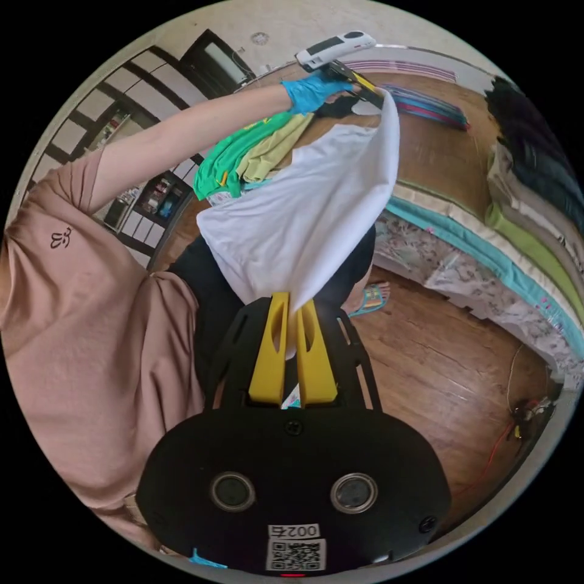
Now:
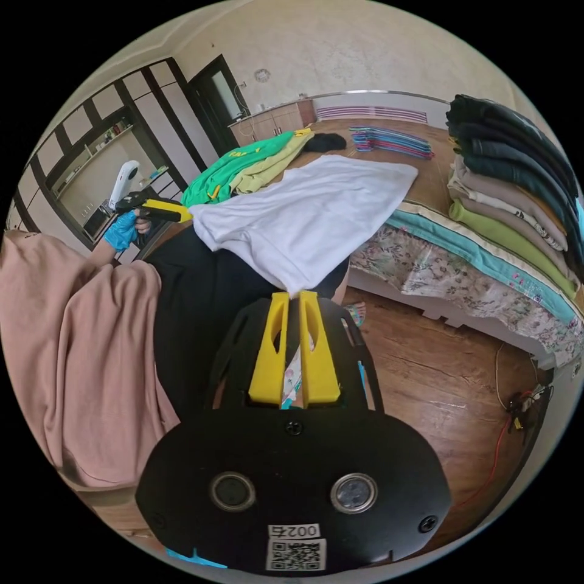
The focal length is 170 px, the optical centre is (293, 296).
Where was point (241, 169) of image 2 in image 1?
[247, 150]
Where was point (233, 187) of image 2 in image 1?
[240, 174]
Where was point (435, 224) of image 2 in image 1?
[466, 230]
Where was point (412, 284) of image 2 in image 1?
[436, 280]
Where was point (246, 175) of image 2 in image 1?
[253, 158]
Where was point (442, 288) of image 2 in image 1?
[468, 288]
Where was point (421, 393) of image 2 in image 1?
[433, 380]
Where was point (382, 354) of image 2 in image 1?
[402, 337]
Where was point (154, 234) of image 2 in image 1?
[175, 210]
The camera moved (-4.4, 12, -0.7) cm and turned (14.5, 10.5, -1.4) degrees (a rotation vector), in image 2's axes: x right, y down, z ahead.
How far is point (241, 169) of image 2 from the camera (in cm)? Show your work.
In image 1: (247, 150)
Lens distortion: too large to triangulate
Estimated depth ≈ 59.5 cm
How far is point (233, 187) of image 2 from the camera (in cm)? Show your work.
In image 1: (240, 174)
Lens distortion: too large to triangulate
Estimated depth ≈ 58.0 cm
